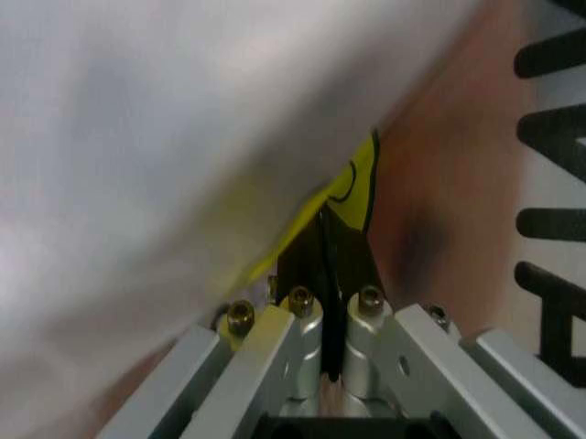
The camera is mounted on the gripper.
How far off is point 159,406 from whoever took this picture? around 2.4in
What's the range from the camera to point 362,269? around 4.4in
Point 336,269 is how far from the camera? around 4.2in
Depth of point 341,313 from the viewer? around 3.9in
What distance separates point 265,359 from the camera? around 2.7in
